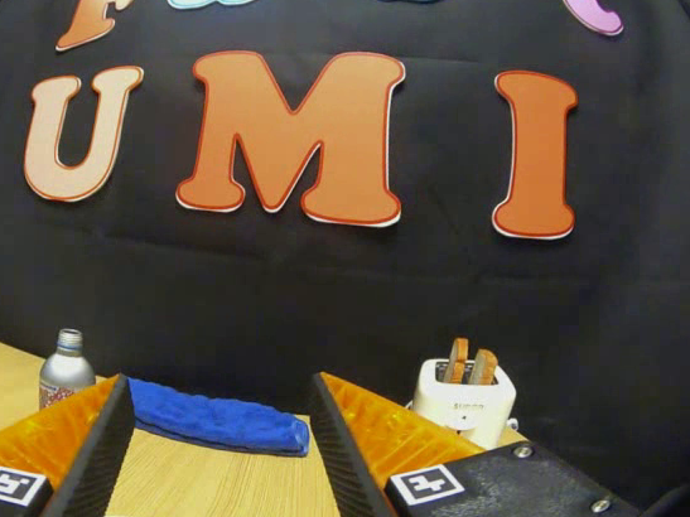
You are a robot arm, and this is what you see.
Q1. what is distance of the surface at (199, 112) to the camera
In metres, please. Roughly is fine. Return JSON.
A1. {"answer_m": 0.63}

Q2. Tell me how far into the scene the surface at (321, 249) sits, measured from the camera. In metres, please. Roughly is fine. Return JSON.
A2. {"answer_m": 0.63}

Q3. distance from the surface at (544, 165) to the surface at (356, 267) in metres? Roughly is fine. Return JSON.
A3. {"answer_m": 0.36}

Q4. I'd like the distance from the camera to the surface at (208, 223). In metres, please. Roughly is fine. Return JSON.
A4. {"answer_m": 0.64}

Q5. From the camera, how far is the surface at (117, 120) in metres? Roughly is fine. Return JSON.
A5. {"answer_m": 0.64}

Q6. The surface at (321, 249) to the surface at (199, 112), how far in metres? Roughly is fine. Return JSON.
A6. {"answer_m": 0.35}

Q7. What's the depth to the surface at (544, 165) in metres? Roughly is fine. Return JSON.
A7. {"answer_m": 0.59}

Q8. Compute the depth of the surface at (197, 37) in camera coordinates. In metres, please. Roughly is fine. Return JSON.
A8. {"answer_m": 0.64}

